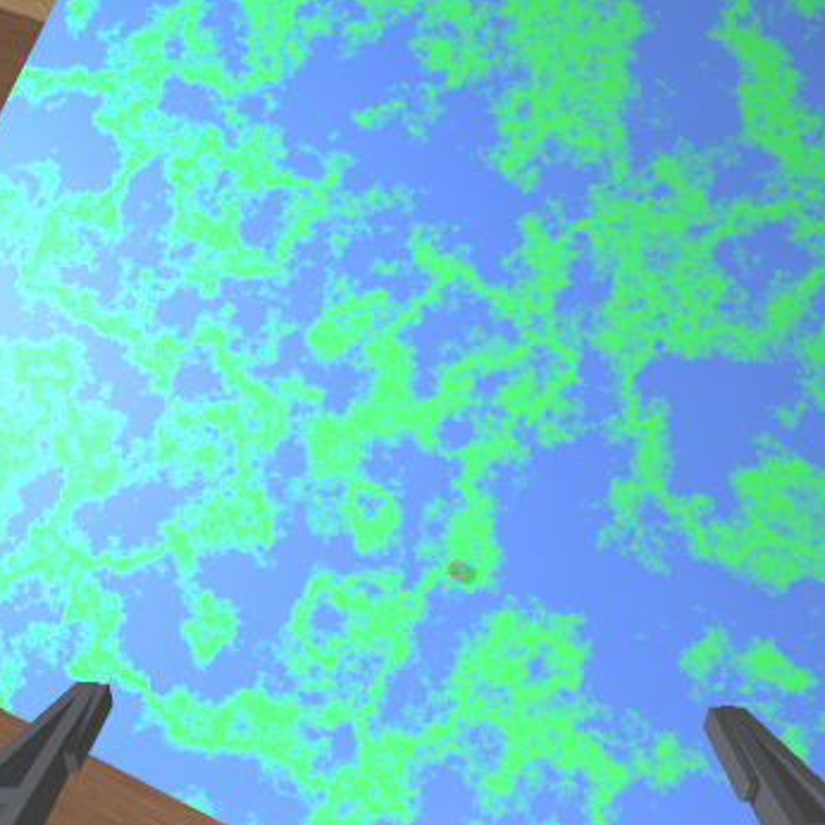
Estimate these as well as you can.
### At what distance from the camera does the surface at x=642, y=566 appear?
0.386 m

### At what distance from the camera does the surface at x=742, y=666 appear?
0.373 m

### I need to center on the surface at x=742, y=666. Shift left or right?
right

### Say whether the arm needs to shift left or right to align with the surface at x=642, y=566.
right

